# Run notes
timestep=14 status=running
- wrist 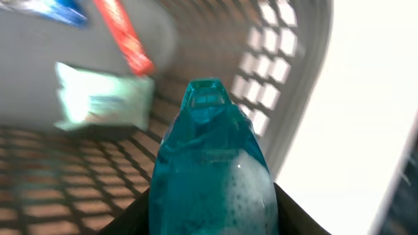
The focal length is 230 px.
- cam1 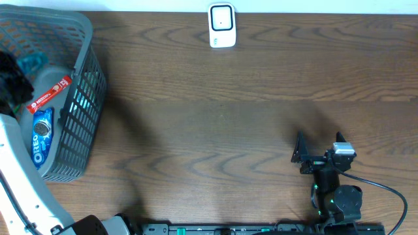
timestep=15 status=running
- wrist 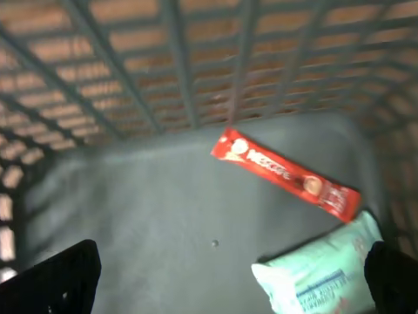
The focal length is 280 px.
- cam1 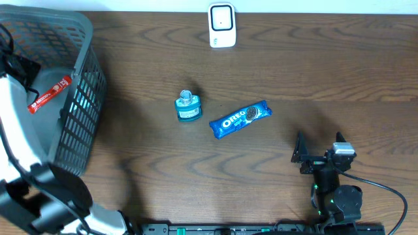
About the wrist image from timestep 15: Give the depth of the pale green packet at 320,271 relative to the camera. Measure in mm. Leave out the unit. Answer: 250
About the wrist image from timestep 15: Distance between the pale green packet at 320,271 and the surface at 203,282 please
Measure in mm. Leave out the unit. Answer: 111
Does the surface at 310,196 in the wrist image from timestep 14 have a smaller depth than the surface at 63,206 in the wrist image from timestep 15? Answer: No
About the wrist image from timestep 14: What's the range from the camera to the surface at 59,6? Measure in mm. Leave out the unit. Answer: 258
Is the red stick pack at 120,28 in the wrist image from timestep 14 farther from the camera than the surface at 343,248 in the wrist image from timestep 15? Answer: Yes
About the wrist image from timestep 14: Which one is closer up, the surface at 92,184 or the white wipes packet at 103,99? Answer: surface at 92,184
